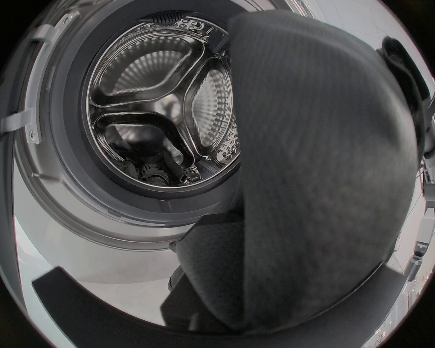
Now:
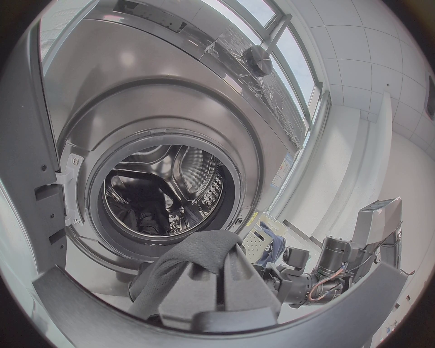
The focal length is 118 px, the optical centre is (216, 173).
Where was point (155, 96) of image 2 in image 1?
out of view
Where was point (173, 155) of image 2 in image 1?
[184, 92]
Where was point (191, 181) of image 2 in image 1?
[205, 129]
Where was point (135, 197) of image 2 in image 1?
[136, 152]
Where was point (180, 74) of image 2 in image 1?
out of view
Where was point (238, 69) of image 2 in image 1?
out of view
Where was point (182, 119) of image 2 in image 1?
out of view
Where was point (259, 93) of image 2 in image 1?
out of view
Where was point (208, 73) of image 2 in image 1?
out of view
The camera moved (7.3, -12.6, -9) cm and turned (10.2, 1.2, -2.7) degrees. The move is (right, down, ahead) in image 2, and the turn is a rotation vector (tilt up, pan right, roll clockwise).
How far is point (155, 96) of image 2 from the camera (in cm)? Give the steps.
Match in image 1: out of view, so can't triangulate
Depth by eye ≈ 12.7 cm
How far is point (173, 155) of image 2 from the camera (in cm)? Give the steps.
Match in image 1: (184, 92)
Lens distortion: too large to triangulate
Depth by eye ≈ 44.3 cm
